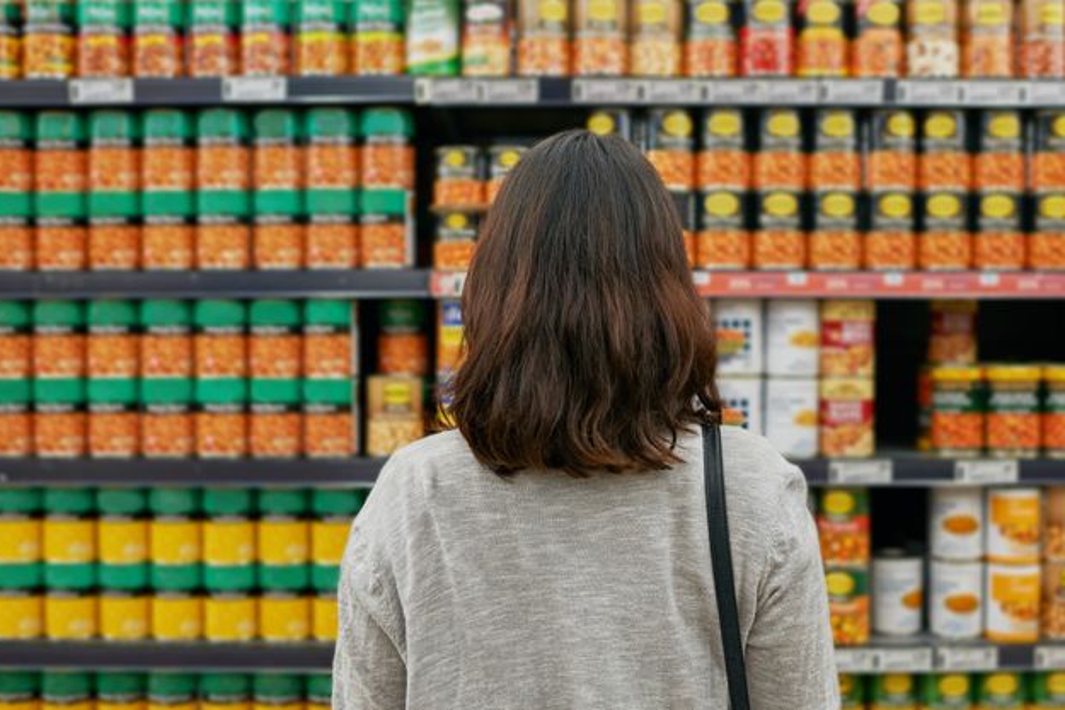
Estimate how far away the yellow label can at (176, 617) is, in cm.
304.1
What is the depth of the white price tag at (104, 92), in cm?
294.5
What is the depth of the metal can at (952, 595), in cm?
302.5
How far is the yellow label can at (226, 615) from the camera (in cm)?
302.9
